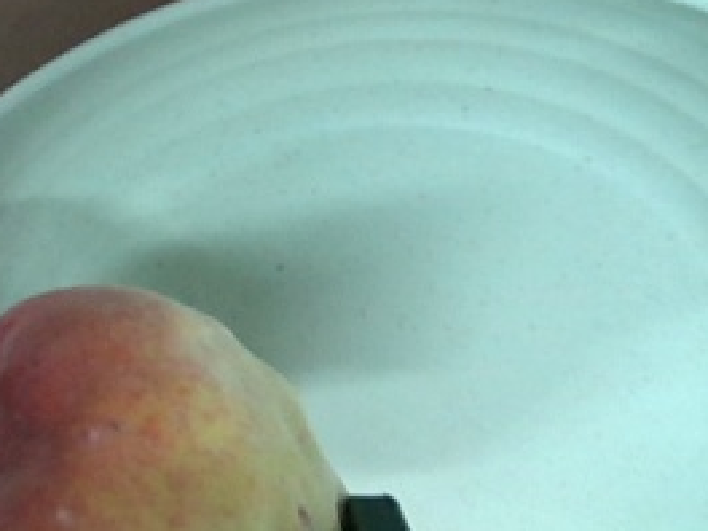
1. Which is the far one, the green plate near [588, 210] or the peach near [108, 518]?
the green plate
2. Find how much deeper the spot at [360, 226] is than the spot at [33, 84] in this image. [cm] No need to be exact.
4 centimeters
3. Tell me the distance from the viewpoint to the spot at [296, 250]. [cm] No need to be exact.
19 centimeters
